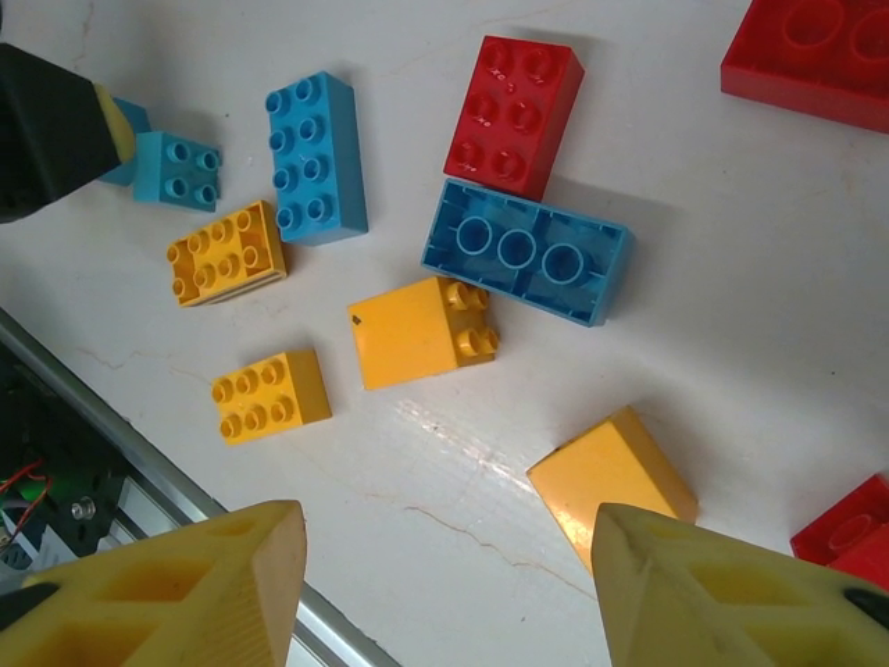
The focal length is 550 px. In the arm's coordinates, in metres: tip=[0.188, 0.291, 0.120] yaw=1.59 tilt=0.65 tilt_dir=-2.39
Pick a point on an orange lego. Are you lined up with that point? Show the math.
Orange lego: pixel (611, 480)
Where the gripper would land if it went straight down: (564, 447)
Gap right in the image ≈ 0.014 m
Gap up in the image ≈ -0.008 m
Image right, in the arm's axes = (cos(yaw), sin(yaw)) = (cos(1.59), sin(1.59)) = (-0.019, 1.000)
Image up, in the arm's axes = (-sin(yaw), cos(yaw)) = (-1.000, -0.019)
Move = gap right · image right + gap up · image up = 0.014 · (-0.019, 1.000) + (-0.008) · (-1.000, -0.019) = (0.008, 0.014) m
Goal = tip + move = (0.188, 0.291) + (0.008, 0.014) = (0.196, 0.305) m
Distance to move = √(0.008² + 0.014²) = 0.016 m
Lined up (within 0.02 m)? 0.016 < 0.02, so yes
